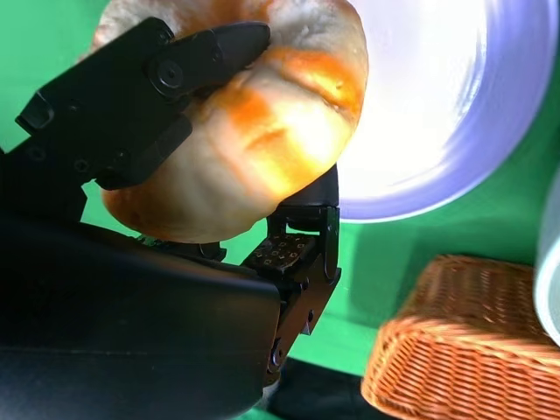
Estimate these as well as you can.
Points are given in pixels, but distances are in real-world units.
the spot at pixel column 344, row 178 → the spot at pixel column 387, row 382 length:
19 centimeters
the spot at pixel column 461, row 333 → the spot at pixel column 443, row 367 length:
14 centimeters
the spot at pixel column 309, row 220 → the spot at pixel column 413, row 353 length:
26 centimeters
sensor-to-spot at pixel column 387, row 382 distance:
30 centimeters
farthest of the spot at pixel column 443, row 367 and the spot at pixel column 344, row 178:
The spot at pixel column 443, row 367
